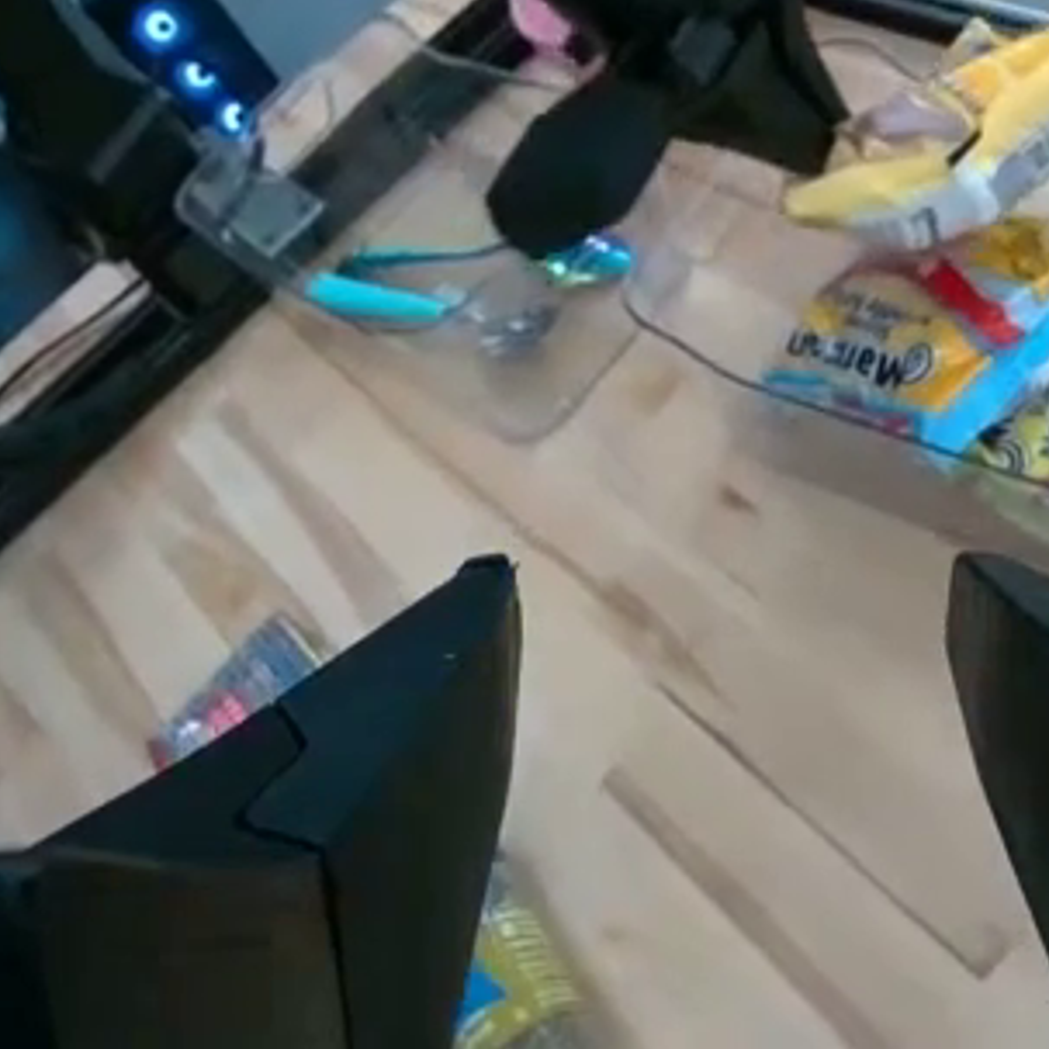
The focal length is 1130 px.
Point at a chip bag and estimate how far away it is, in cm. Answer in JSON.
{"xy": [946, 154], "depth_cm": 34.9}
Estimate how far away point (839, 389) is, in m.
0.46
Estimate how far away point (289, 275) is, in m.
0.70
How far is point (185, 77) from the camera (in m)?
2.26
